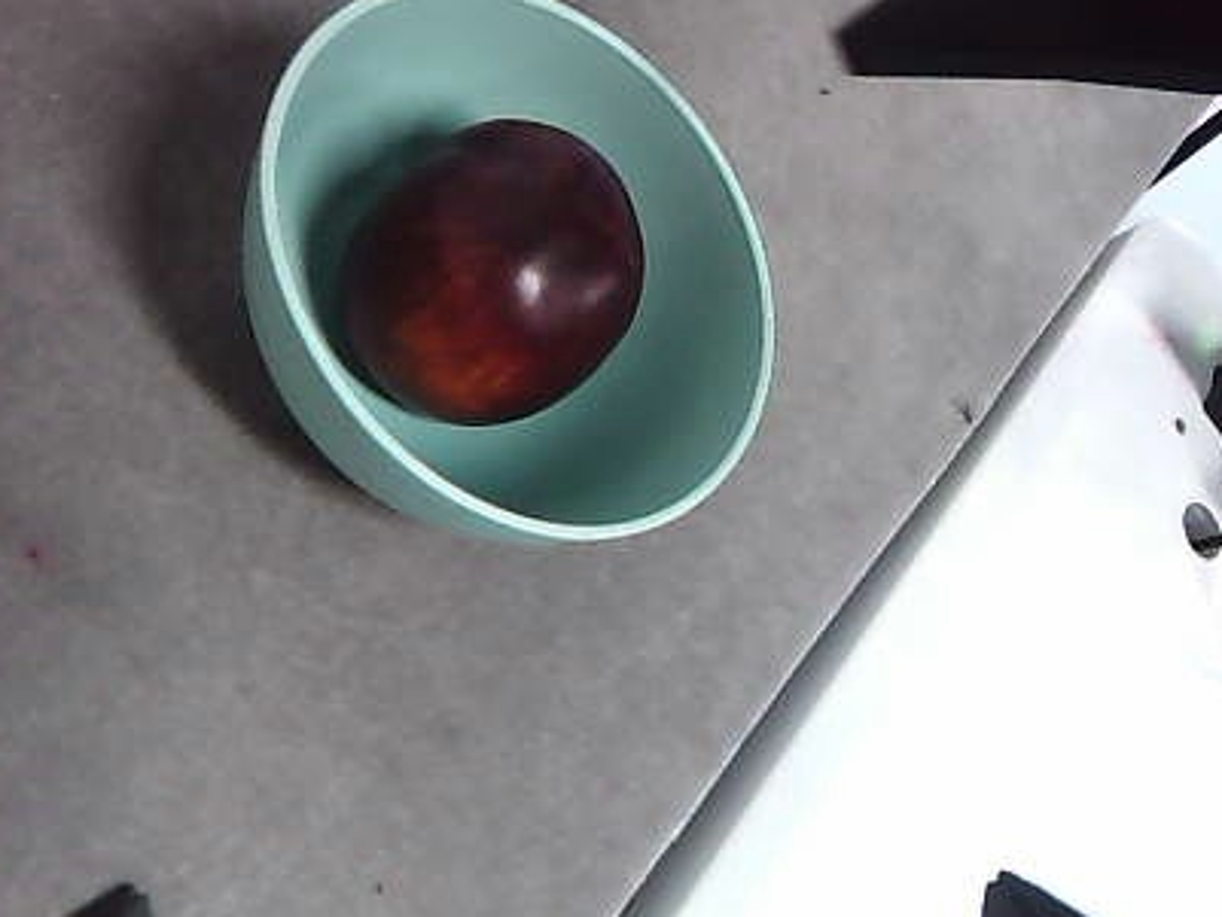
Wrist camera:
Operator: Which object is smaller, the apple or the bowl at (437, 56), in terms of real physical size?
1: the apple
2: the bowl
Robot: 1
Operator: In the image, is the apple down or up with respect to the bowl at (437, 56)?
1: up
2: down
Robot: 2
